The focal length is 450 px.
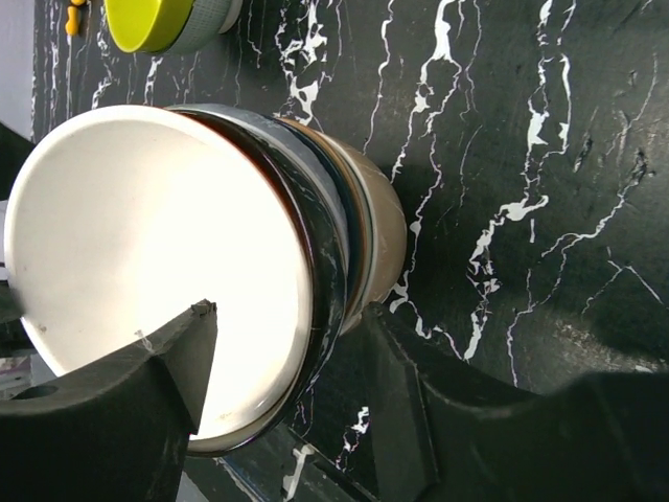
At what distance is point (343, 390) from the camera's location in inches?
12.01

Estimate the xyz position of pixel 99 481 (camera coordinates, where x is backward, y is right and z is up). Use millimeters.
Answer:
(-62, -33, -33)

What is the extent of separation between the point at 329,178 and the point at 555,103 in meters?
0.116

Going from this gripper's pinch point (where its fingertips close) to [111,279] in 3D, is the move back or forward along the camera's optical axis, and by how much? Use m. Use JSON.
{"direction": "forward", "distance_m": 0.033}

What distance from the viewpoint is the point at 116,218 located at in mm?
173

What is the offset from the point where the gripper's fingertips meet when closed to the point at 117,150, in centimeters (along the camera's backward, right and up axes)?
(-0.3, -5.8, 5.4)

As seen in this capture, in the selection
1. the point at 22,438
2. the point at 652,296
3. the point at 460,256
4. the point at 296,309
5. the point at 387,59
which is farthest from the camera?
the point at 387,59

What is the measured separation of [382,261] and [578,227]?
8.9 cm

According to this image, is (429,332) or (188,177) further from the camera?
(429,332)

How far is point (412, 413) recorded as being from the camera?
75mm

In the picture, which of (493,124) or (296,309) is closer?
(296,309)

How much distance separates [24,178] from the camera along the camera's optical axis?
14.7 cm

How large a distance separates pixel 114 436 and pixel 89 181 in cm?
12.1

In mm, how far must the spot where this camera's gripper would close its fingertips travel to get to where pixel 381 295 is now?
99

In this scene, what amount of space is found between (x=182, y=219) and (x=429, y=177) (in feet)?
0.467

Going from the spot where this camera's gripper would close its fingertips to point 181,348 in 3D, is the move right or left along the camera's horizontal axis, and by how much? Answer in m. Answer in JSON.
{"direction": "left", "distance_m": 0.019}

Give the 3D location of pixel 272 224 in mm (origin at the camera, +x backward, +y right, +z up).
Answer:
(-128, -18, 8)

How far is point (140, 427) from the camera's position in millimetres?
77

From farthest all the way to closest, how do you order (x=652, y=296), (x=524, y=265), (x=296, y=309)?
(x=524, y=265)
(x=652, y=296)
(x=296, y=309)

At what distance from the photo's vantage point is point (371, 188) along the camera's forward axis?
8.56 inches

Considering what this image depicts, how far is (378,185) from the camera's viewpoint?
232mm

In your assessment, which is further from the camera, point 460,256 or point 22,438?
point 460,256

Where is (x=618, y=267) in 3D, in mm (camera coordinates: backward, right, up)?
(-201, 122, -7)

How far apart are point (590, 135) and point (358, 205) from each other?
108 mm

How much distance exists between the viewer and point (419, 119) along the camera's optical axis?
10.16 inches

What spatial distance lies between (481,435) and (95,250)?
0.170 metres

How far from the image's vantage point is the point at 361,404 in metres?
0.296
